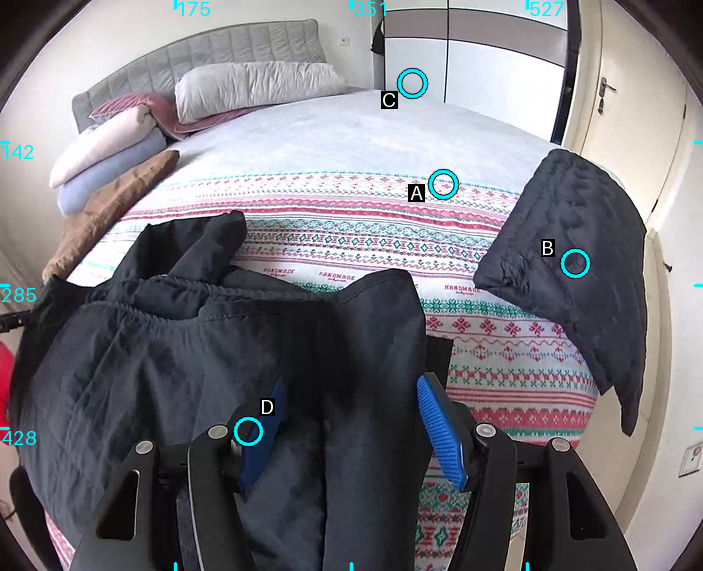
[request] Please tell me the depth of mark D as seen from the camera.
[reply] 7.3 centimeters
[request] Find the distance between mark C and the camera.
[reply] 156.3 centimeters
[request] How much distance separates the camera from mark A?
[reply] 44.1 centimeters
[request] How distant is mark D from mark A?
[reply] 49.1 centimeters
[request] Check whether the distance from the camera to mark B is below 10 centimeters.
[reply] no
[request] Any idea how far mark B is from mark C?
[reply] 217.3 centimeters
